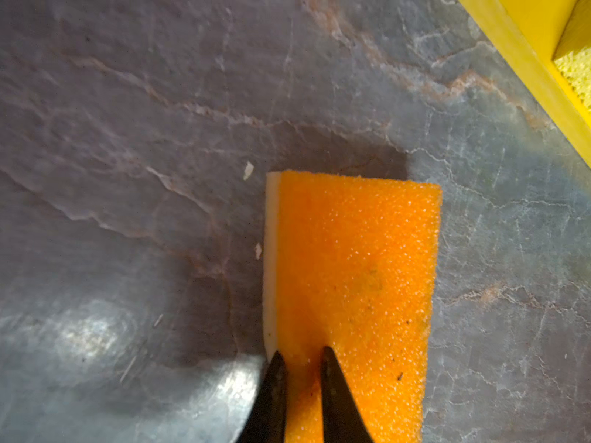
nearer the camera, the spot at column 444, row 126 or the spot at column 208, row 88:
The spot at column 208, row 88.
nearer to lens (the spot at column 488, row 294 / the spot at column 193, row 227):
The spot at column 193, row 227.
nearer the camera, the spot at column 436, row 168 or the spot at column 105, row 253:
The spot at column 105, row 253.
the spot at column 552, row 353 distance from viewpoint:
175 millimeters.
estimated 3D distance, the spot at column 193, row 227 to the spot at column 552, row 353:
255 millimeters.
